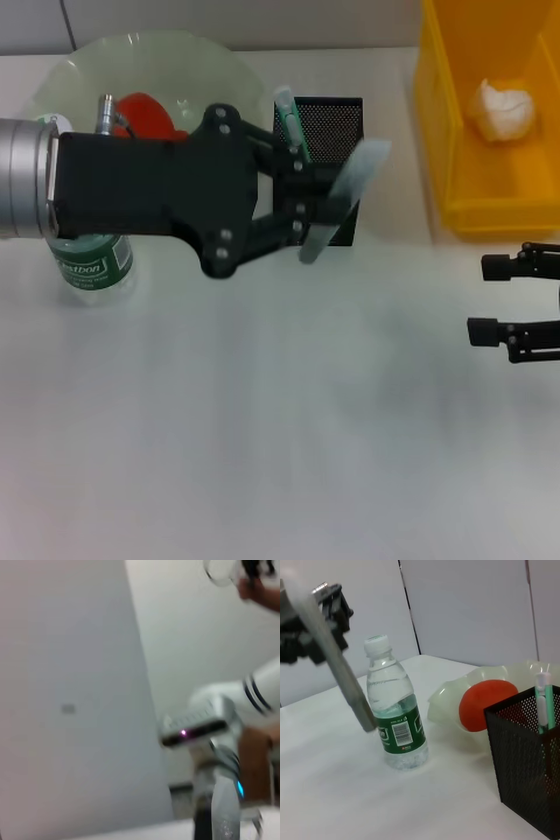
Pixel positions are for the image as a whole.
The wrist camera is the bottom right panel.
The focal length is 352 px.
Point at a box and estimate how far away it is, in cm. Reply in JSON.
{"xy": [525, 764], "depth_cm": 30.1}
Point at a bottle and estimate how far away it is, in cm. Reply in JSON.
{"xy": [396, 718], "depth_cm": 43.6}
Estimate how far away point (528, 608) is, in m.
0.594
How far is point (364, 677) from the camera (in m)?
0.929
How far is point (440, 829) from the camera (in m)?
0.357
